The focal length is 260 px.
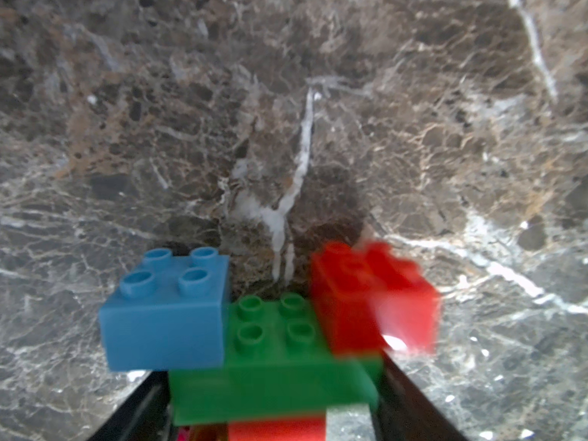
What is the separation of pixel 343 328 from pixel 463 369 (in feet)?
0.36

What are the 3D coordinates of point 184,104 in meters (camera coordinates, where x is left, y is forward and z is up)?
(0.038, 0.085, 0.037)

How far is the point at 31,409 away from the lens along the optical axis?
0.10m

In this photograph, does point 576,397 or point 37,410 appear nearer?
point 37,410

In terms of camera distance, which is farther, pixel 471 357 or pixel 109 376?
pixel 471 357

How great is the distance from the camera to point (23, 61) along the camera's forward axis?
0.07m

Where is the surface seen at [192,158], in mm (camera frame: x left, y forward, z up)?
(37, 89, 21)

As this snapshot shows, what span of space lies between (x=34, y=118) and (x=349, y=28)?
110 millimetres

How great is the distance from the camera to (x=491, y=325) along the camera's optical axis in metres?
0.14

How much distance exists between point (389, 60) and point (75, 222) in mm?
127

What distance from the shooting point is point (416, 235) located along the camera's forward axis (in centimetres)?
11.8

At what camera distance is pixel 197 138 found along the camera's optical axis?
0.09m

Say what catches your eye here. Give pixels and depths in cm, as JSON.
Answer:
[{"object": "lego", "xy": [267, 350], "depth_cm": 7.8}]

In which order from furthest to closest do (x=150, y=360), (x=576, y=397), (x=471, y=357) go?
1. (x=576, y=397)
2. (x=471, y=357)
3. (x=150, y=360)

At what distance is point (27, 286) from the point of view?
0.280ft

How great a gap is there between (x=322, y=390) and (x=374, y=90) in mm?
98

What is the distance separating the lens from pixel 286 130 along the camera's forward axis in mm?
95

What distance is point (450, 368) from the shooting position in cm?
14.2
